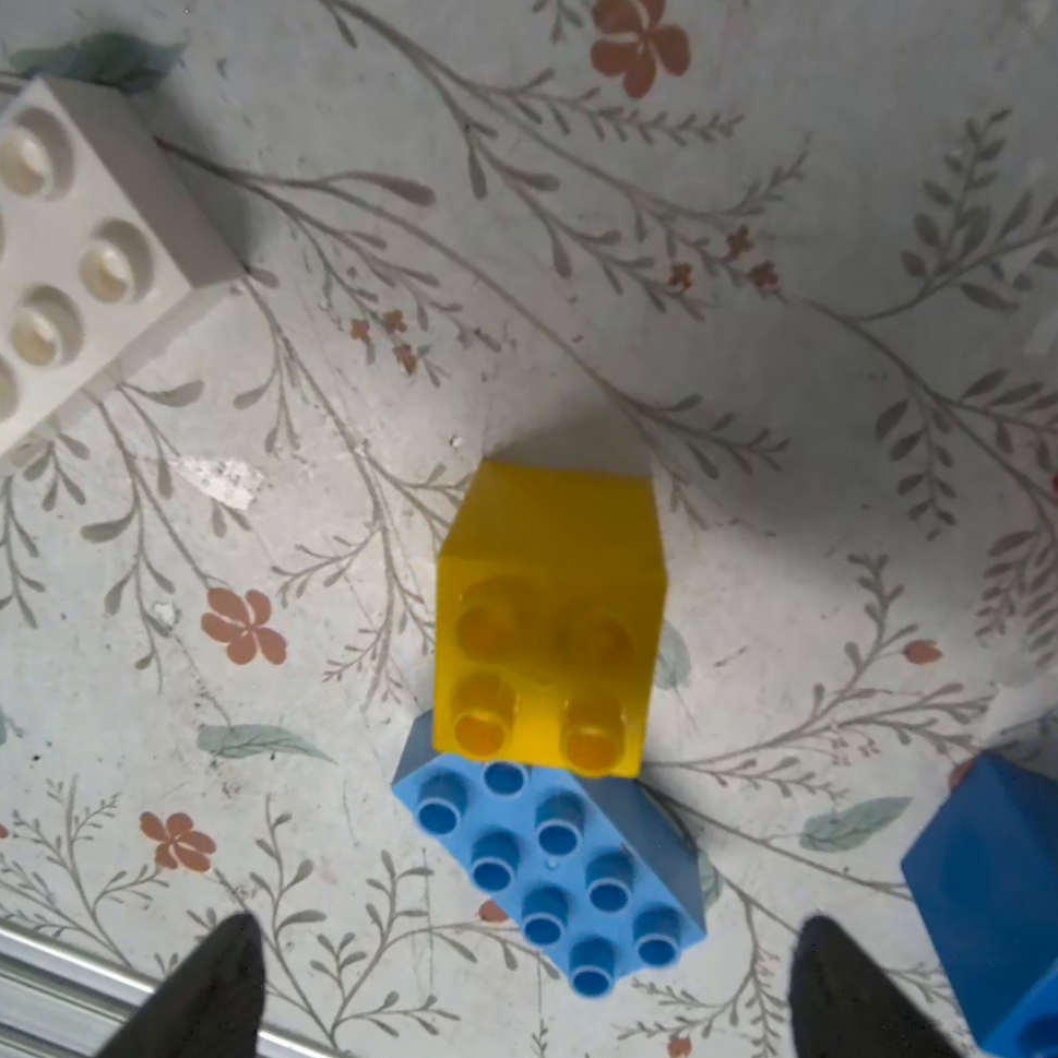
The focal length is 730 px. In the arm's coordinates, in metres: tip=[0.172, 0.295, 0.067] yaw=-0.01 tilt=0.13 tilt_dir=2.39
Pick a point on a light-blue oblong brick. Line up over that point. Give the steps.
Light-blue oblong brick: at (557, 870)
Going straight down, the gripper lands at: (570, 686)
Offset right in the image ≈ -0.001 m
Offset up in the image ≈ -0.028 m
Image right, in the arm's axes = (cos(yaw), sin(yaw)) = (cos(-0.01), sin(-0.01)) = (1.000, -0.010)
Image up, in the arm's axes = (-sin(yaw), cos(yaw)) = (0.010, 1.000)
Move = offset right × image right + offset up × image up = -0.001 × (1.000, -0.010) + (-0.028) × (0.010, 1.000) = (-0.001, -0.028) m
Target = tip + move = (0.172, 0.295) + (-0.001, -0.028) = (0.171, 0.267) m
Length of the move = √((-0.001)² + (-0.028)²) = 0.028 m
Lined up to begin with (within 0.02 m)? 0.028 ≥ 0.02, so no
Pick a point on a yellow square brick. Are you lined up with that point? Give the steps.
Yellow square brick: at (546, 622)
Going straight down, the gripper lands at: (570, 686)
Offset right in the image ≈ -0.001 m
Offset up in the image ≈ 0.035 m
Image right, in the arm's axes = (cos(yaw), sin(yaw)) = (cos(-0.01), sin(-0.01)) = (1.000, -0.010)
Image up, in the arm's axes = (-sin(yaw), cos(yaw)) = (0.010, 1.000)
Move = offset right × image right + offset up × image up = -0.001 × (1.000, -0.010) + 0.035 × (0.010, 1.000) = (-0.001, 0.035) m
Target = tip + move = (0.172, 0.295) + (-0.001, 0.035) = (0.171, 0.330) m
Length of the move = √((-0.001)² + 0.035²) = 0.035 m
Lined up (within 0.02 m)? 0.035 ≥ 0.02, so no
